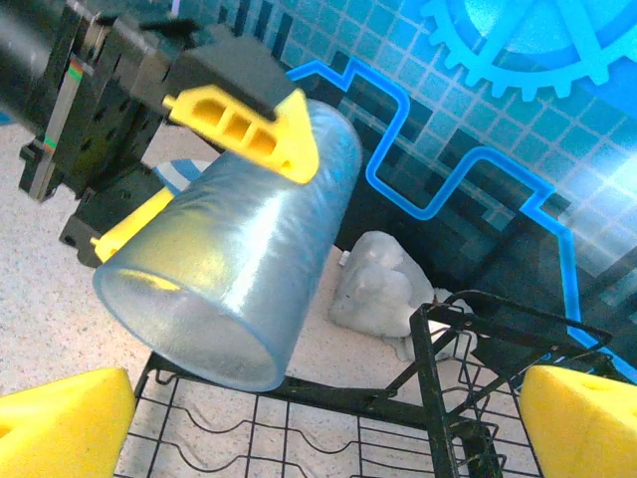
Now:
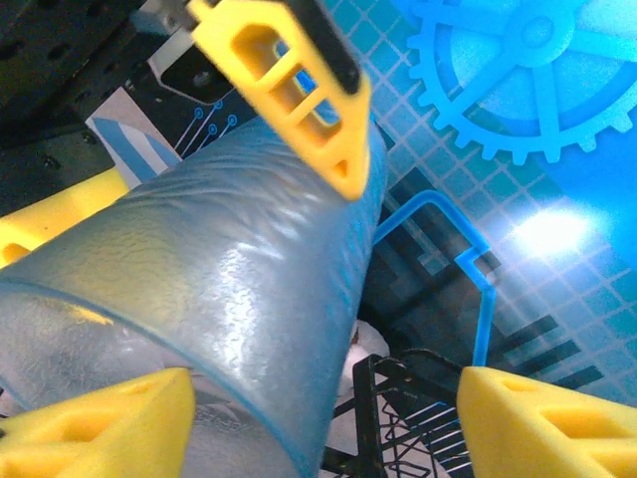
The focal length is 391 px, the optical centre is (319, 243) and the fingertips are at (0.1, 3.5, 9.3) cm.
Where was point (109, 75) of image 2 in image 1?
[146, 129]
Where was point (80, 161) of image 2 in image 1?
[141, 189]
